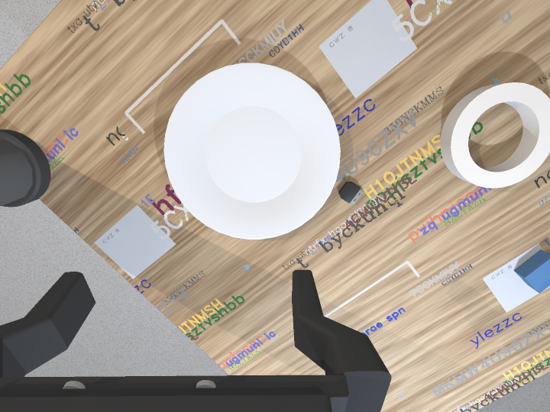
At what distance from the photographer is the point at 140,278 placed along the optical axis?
0.43 m

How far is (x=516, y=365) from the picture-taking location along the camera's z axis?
468mm

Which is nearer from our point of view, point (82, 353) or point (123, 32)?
point (123, 32)

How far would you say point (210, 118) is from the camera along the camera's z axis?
35.8cm

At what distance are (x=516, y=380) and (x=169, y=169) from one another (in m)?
0.58

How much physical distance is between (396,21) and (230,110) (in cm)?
20.0

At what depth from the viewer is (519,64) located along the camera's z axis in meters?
0.35

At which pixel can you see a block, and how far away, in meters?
[535,271], 0.400 meters

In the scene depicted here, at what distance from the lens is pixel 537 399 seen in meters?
1.70

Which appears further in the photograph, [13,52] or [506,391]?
[13,52]

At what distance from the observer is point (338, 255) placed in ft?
1.36

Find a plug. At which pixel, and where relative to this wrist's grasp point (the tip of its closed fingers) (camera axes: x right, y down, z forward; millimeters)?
[351, 192], offset (126, -50, 252)

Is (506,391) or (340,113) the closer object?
(340,113)

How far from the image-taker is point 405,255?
1.364 ft

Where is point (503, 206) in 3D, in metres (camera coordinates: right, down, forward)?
(0.285, 0.000, 0.395)

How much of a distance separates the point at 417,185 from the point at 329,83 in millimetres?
163

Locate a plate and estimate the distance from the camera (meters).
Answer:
(252, 151), 0.372 meters

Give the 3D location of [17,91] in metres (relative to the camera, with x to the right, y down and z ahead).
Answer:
(-0.289, -0.129, 0.357)

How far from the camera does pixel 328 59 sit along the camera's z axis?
1.135 feet

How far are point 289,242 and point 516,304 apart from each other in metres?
0.33
